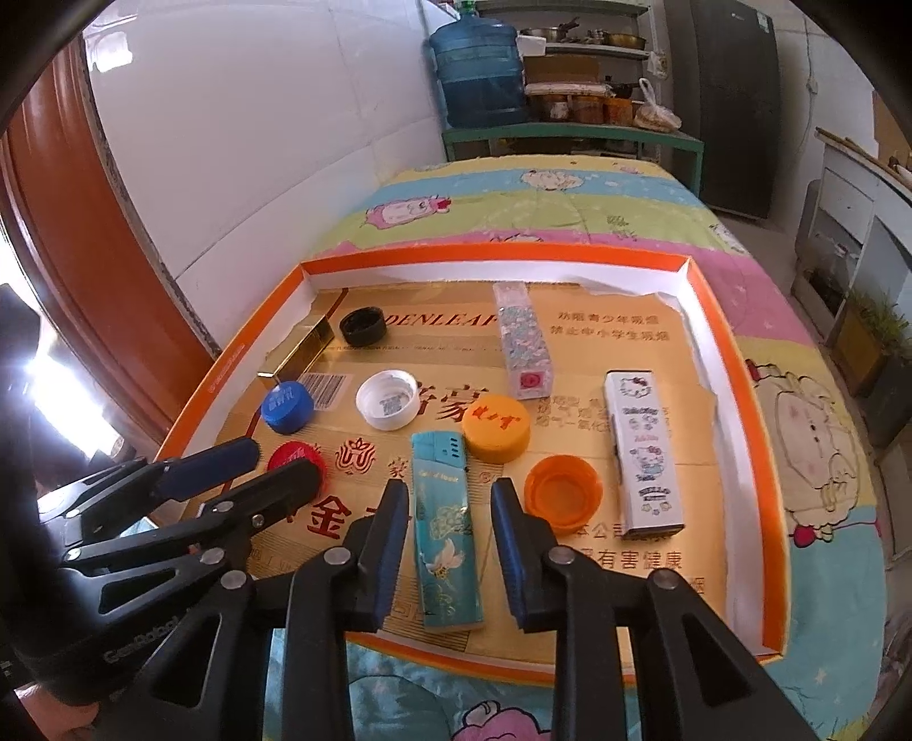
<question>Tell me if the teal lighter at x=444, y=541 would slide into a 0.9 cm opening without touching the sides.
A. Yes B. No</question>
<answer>B.</answer>
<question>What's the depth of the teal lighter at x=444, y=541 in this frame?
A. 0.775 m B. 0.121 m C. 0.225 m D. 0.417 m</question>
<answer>B.</answer>
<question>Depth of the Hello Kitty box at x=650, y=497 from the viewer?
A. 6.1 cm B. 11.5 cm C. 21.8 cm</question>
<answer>B.</answer>
